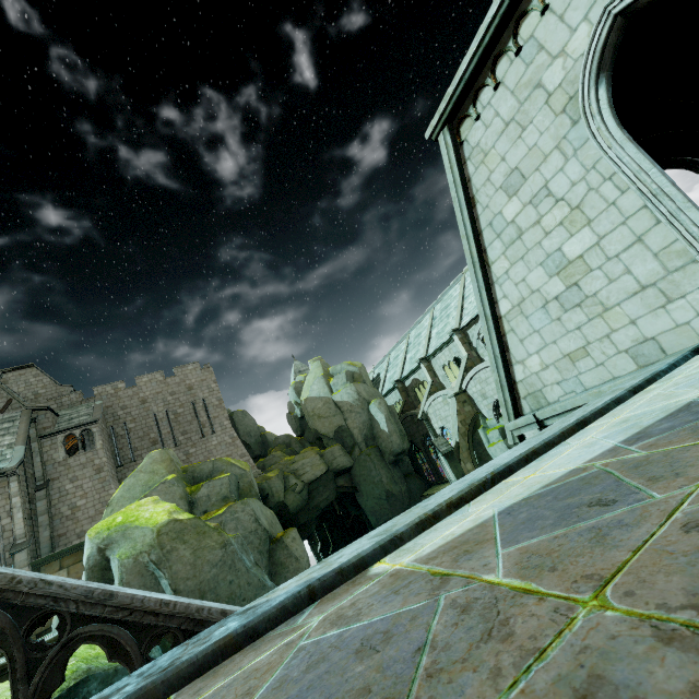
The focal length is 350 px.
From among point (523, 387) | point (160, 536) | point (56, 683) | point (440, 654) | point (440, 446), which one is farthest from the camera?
point (440, 446)

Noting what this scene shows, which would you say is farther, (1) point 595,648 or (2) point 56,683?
(2) point 56,683

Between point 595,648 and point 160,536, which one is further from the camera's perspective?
point 160,536

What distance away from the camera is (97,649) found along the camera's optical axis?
7.61 meters

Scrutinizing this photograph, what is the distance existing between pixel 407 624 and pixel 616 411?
3125 mm

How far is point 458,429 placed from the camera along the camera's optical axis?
26.4 metres

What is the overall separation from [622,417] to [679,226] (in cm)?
353

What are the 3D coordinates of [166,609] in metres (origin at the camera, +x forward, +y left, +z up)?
(3.63, 1.90, -2.71)

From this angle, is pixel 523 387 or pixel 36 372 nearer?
pixel 523 387

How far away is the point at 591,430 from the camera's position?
2.96m

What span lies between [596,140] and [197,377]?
34.4 metres

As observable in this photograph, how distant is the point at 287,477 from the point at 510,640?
3158 centimetres

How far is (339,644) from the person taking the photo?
1.31m

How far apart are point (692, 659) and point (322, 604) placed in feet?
5.43

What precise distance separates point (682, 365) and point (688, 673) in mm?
4958

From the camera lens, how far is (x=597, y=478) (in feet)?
5.72

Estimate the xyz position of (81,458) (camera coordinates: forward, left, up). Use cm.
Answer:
(2572, 1973, -800)

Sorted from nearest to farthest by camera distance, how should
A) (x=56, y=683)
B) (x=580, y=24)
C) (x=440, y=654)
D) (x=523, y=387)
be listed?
(x=440, y=654) → (x=56, y=683) → (x=580, y=24) → (x=523, y=387)

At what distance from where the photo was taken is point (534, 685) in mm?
724

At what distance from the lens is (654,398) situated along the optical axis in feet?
9.98

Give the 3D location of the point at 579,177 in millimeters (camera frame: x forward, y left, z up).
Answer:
(5523, -3633, 2719)

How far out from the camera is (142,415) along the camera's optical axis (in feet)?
101

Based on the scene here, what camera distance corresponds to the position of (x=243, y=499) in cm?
1920
